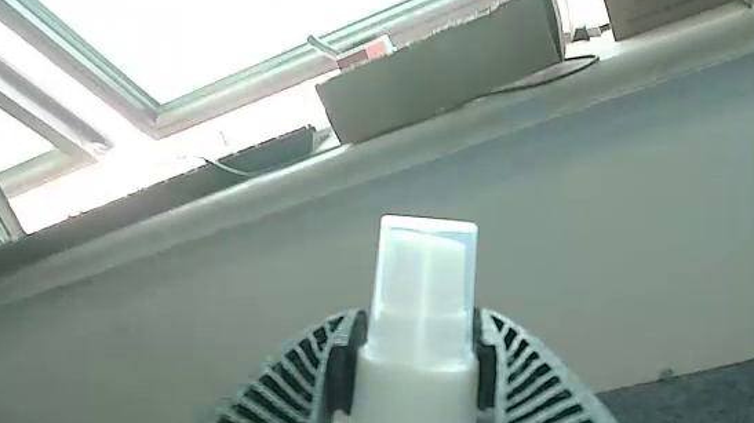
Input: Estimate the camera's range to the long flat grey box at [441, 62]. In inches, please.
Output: Somewhere near 16.4 in.
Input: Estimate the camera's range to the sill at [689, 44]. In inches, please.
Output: Somewhere near 15.5 in.
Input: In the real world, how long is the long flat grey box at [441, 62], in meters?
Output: Somewhere around 0.173 m.
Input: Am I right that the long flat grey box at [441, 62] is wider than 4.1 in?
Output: no
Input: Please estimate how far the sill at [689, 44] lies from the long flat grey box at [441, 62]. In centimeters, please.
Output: 15.8 cm
